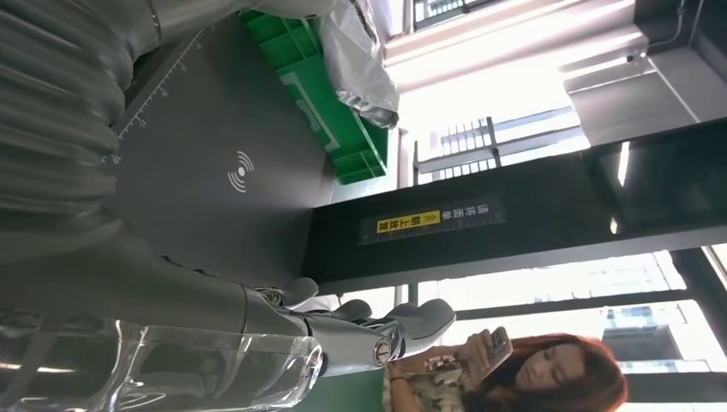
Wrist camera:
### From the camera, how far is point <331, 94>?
about 63.8 cm

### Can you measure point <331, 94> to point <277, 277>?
about 32.7 cm

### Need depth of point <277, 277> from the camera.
about 50.3 cm

